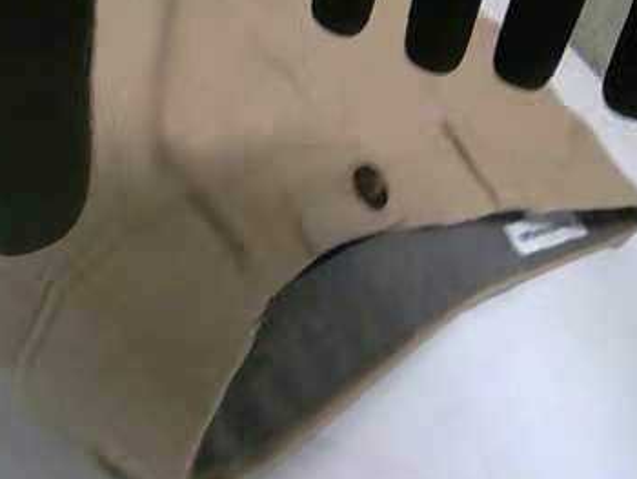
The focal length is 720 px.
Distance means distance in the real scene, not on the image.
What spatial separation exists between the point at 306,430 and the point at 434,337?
75mm

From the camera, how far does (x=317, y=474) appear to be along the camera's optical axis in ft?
0.675

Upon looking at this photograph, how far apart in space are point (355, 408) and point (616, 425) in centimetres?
13.5

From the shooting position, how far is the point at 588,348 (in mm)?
321

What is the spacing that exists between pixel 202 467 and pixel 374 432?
2.34 inches

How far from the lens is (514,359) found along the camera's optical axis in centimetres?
28.7

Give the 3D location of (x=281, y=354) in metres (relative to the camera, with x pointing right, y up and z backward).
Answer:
(-0.011, -0.036, -0.227)

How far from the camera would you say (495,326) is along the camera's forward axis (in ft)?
0.962

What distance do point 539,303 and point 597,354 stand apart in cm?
3.6

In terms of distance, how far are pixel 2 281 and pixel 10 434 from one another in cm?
4.1

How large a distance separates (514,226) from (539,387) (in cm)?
9.4

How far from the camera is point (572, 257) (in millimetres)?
364

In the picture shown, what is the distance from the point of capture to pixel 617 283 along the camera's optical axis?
37.9 cm

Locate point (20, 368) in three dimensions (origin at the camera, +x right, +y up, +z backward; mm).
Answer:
(-72, -31, -179)

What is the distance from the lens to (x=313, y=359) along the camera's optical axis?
232 mm

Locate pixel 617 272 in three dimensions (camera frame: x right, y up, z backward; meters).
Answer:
(0.165, -0.018, -0.387)

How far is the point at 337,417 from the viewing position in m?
0.222

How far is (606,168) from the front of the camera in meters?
0.457
